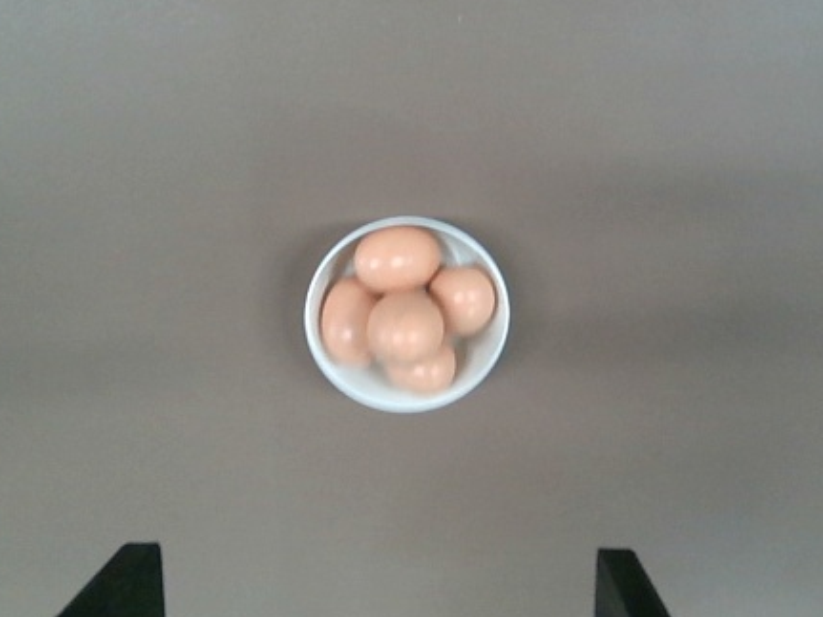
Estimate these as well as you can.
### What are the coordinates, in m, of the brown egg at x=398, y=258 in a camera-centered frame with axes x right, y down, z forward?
(-0.020, -0.021, 0.419)

